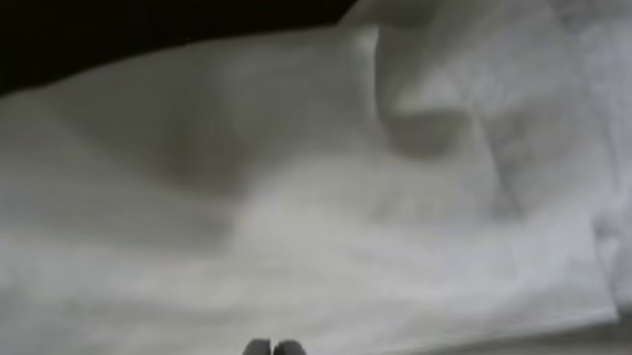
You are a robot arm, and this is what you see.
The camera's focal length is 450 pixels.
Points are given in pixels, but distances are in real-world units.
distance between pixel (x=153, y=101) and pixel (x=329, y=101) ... 0.05 m
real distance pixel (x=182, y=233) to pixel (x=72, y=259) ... 0.04 m
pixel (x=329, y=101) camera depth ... 0.12 m
